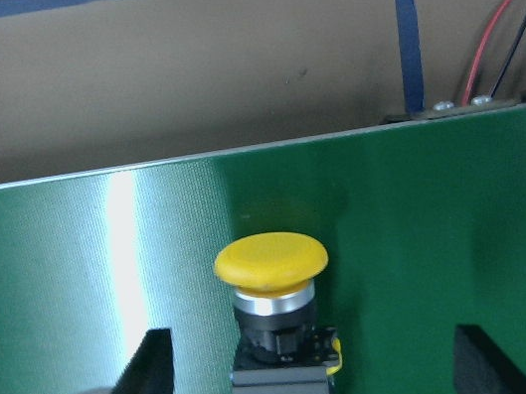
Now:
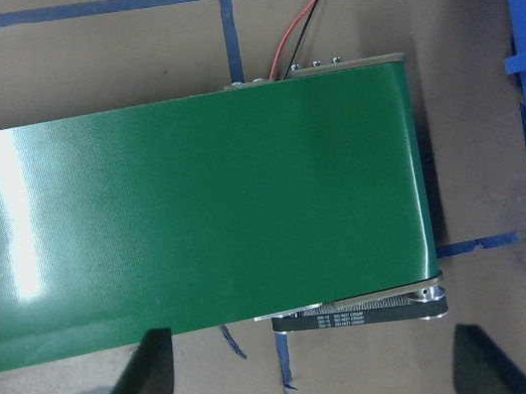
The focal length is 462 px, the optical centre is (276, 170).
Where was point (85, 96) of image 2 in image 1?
[186, 108]
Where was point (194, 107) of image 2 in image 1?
[375, 148]
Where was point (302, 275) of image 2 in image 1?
out of view
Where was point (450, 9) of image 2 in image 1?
out of view
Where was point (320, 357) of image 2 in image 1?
out of view
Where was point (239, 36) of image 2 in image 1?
[420, 16]
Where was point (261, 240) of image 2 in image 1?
hidden
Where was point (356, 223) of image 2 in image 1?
out of view
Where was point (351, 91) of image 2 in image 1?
out of view
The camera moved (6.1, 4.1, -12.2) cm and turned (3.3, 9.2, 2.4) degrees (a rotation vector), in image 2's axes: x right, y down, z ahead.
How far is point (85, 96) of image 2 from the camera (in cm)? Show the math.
In image 1: (186, 108)
Lens distortion: small
With the camera's turn undone = (186, 108) rotated by (-3.3, -9.2, -2.4) degrees = (104, 138)
Disparity in y = 138 − 96 = 42 px
Pixels from centre = 138 − 170 = -32 px
Depth = (focal length × move down − pixels from centre × move ahead) / disparity = (462 × 4.1 − (-32) × (-12.2)) / 42 = (1894.2 − 390.4) / 42 = 1503.8 / 42 = 35.8 cm
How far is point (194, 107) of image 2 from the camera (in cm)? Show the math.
In image 1: (375, 148)
Lens distortion: small
With the camera's turn undone = (375, 148) rotated by (-3.3, -9.2, -2.4) degrees = (299, 172)
Disparity in x = 299 − 194 = 105 px
Pixels from centre = 299 − 276 = 23 px
Depth = (focal length × move right − pixels from centre × move ahead) / disparity = (462 × 6.1 − 23 × (-12.2)) / 105 = (2818.2 − (-280.6)) / 105 = 3098.8 / 105 = 29.5 cm
